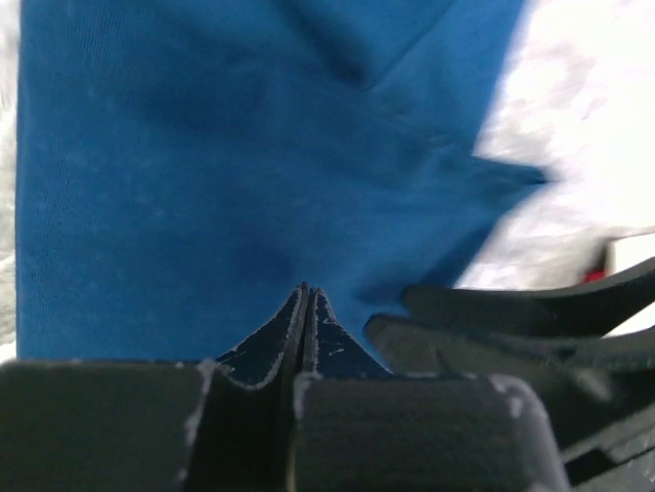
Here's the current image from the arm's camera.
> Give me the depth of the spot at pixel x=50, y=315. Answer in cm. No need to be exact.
approx. 15 cm
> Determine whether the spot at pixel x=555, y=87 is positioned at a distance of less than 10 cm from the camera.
no
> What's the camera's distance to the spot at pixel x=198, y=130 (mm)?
approx. 147 mm
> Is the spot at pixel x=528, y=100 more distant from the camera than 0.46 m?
no
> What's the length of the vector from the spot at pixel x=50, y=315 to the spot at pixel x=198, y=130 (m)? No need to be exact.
approx. 0.09 m
